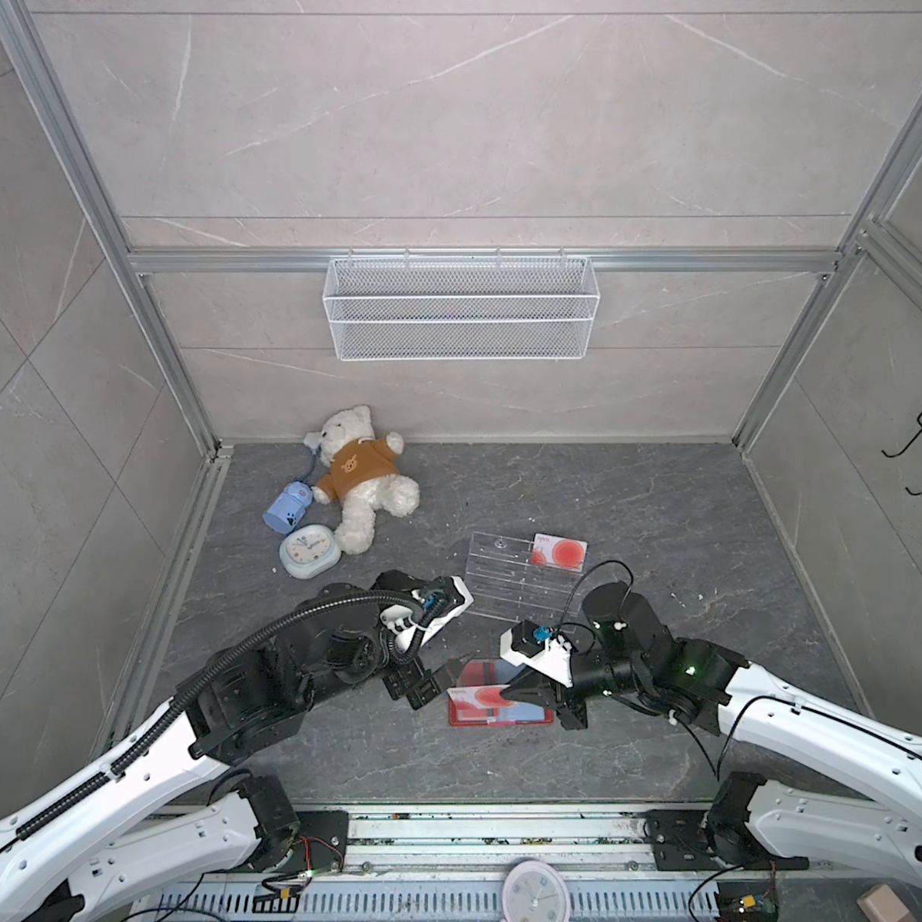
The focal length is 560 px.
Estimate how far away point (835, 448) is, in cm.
99.3
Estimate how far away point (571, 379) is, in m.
1.148
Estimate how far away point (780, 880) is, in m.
0.724
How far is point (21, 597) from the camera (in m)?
0.733
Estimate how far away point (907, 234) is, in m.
0.843
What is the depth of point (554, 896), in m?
0.696
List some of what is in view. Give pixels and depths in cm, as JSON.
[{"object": "pink white credit card", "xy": [547, 550], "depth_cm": 94.1}, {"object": "pink block", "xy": [882, 903], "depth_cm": 69.0}, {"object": "white round clock", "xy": [533, 890], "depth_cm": 69.8}, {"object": "blue small bottle", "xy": [285, 513], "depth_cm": 104.6}, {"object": "white teddy bear orange shirt", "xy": [359, 477], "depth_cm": 106.1}, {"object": "white wire mesh basket", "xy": [413, 315], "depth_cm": 90.2}]
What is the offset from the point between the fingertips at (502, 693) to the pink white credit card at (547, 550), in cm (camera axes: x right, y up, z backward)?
9.6, 16.1, -21.7
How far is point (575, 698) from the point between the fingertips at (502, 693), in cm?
10.4
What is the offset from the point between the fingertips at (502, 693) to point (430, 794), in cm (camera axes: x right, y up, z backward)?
-9.5, -16.8, -7.1
